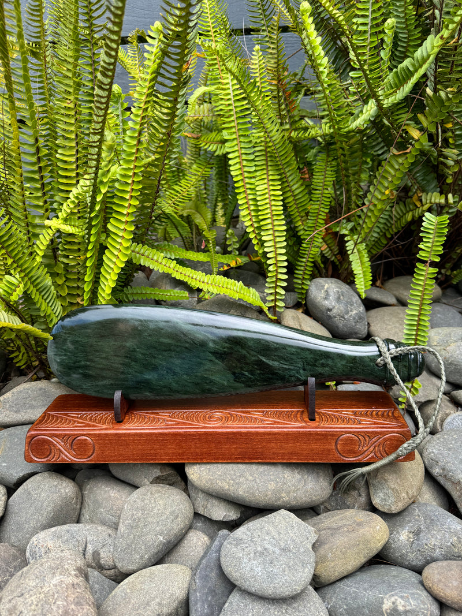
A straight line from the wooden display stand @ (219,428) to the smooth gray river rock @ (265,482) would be 6.3 cm long.
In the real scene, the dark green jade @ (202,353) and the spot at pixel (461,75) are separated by 39.1 cm, point to point.
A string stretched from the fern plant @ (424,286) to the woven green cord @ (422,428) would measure 15.9 cm.
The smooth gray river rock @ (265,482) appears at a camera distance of 52.0 cm.
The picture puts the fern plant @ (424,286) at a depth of 59.5 cm.
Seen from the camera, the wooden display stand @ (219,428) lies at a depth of 52.3 cm.
